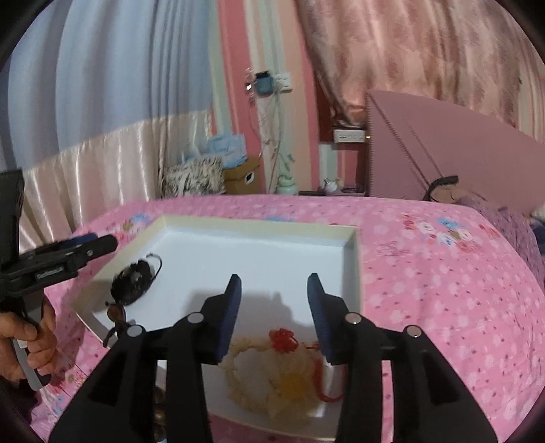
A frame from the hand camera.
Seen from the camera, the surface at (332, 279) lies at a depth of 23 cm.
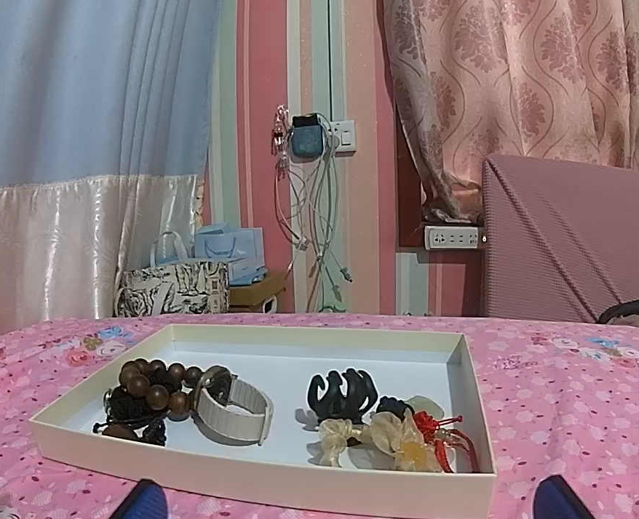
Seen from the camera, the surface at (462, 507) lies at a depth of 21 cm.
